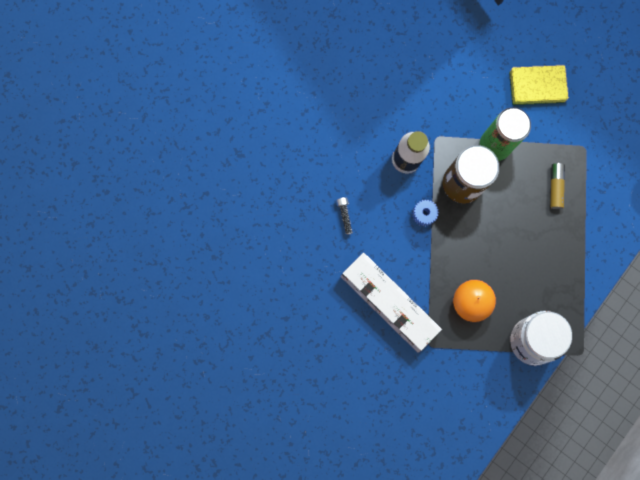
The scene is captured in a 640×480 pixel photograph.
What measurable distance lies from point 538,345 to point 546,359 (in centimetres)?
3.0

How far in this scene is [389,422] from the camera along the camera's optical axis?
2030 mm

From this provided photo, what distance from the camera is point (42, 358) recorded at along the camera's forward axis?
200.4cm

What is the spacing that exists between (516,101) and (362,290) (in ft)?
1.297

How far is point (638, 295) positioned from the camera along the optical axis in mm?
2979

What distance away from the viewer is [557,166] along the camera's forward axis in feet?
6.882

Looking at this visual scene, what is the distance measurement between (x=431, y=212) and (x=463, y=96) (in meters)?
0.205

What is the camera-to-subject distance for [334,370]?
2037 mm

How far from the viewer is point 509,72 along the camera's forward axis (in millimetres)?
2137

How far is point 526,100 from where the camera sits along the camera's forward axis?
6.925 ft

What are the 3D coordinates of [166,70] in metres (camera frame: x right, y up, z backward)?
(-0.242, 0.267, -2.095)

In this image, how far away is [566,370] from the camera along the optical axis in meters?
2.937

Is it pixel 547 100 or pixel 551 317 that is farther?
pixel 547 100

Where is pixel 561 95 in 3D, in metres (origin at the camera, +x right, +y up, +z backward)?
(0.384, 0.230, -2.116)

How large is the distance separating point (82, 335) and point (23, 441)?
0.587 ft

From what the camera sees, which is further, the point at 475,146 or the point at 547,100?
the point at 547,100
